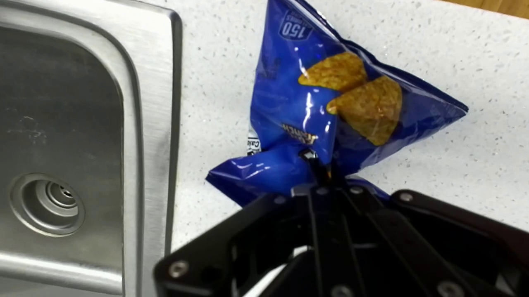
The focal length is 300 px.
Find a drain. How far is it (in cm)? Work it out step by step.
Position in the image: (46, 203)
Endpoints: (11, 191), (83, 220)
Size in the image = √((83 - 11)² + (220 - 191)²) = 78 px
Actual size ≈ 11.4 cm
Distance = focal length · actual size / size in the image = 300 · 11.4 / 78 = 43.8 cm
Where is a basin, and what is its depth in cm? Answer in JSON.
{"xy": [91, 50], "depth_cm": 23.9}
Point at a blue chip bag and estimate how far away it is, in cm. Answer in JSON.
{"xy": [340, 105], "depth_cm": 13.2}
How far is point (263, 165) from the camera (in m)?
0.159
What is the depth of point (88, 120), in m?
0.399
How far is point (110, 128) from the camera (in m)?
0.402
